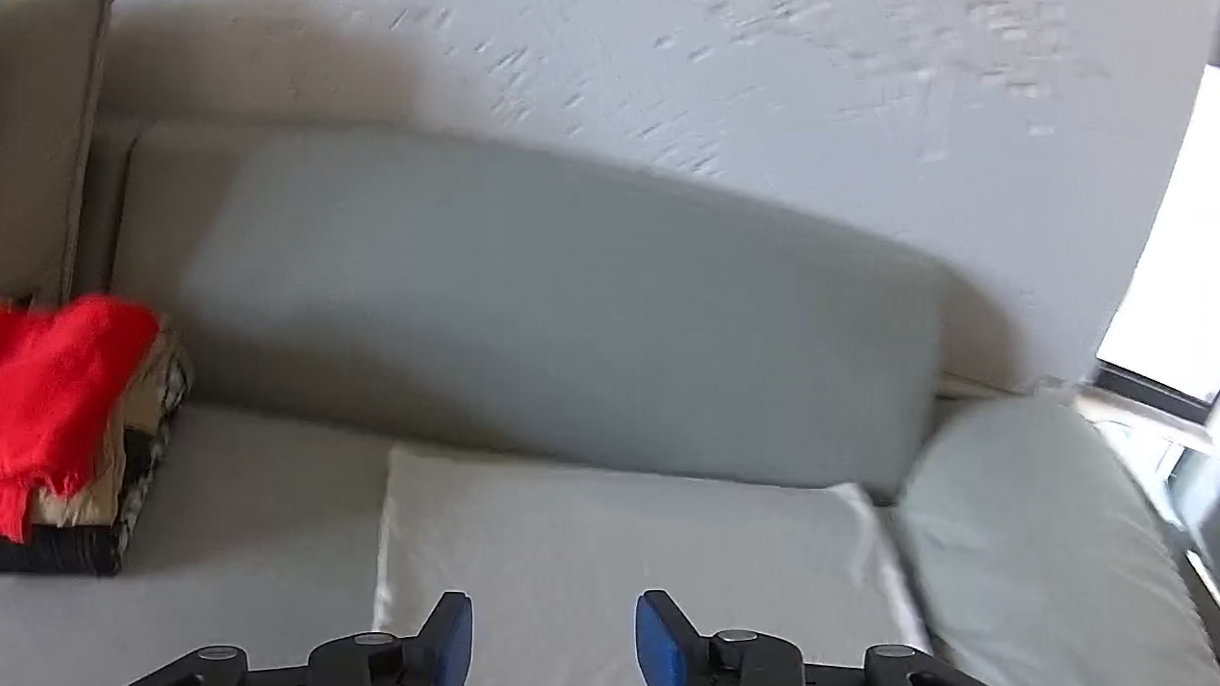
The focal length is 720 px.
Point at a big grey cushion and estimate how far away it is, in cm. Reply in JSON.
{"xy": [455, 292], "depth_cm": 44.3}
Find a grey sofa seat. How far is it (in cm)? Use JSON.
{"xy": [258, 532], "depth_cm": 37.0}
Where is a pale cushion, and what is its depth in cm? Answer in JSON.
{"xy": [551, 549], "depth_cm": 40.5}
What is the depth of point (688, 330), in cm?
46.5
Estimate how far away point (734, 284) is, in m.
0.462
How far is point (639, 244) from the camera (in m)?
0.450
